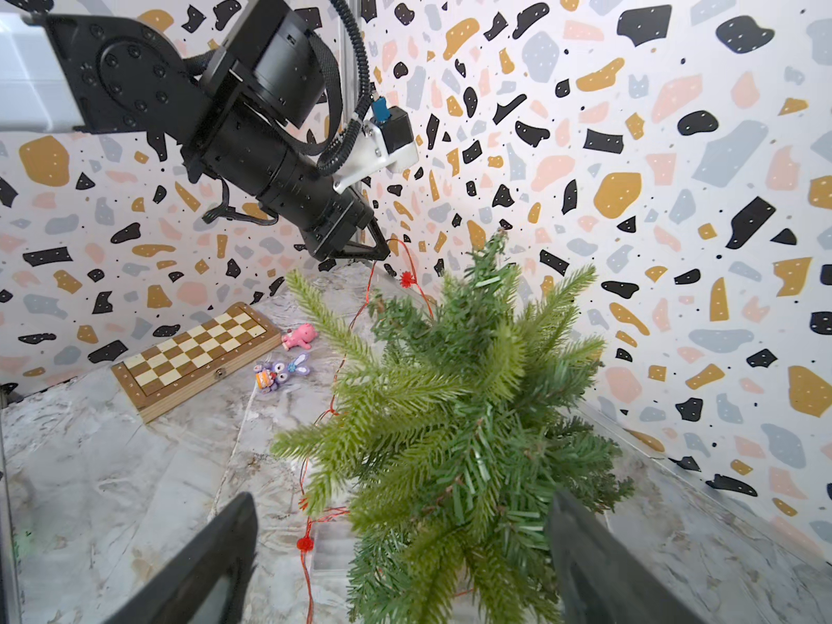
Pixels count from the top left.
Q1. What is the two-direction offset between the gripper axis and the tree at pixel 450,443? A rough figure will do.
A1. Right by 3 cm / down by 7 cm

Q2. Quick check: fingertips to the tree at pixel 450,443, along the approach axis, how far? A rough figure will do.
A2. ~9 cm

